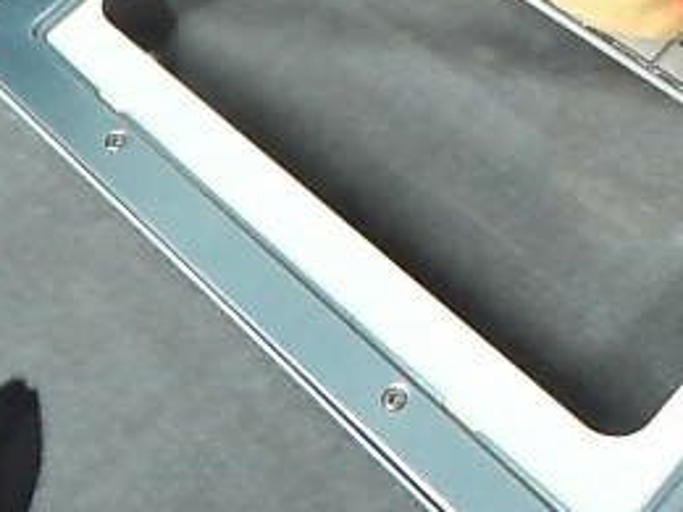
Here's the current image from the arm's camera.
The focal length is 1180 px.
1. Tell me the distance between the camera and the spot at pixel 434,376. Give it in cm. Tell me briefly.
About 32.3cm.
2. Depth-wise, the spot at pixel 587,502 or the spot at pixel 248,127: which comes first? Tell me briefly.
That would be the spot at pixel 587,502.
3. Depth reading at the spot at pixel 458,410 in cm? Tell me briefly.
Around 31.8cm.
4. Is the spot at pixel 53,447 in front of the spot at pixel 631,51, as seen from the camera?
No
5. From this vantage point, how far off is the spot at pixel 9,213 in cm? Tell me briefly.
41.6cm.
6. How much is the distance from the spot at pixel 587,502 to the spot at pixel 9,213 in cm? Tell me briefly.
Approximately 22.4cm.
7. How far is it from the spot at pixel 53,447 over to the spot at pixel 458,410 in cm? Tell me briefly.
Estimated: 13.3cm.
